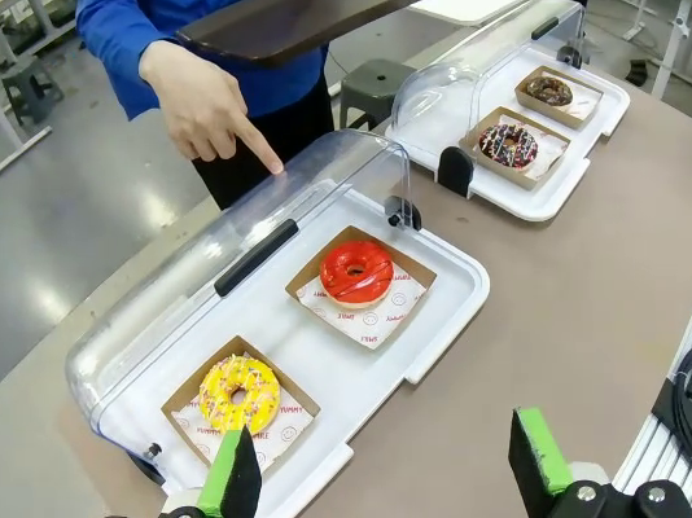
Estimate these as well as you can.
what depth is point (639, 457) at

0.554 m

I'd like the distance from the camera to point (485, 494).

0.436 m

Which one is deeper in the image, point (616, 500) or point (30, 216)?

point (30, 216)

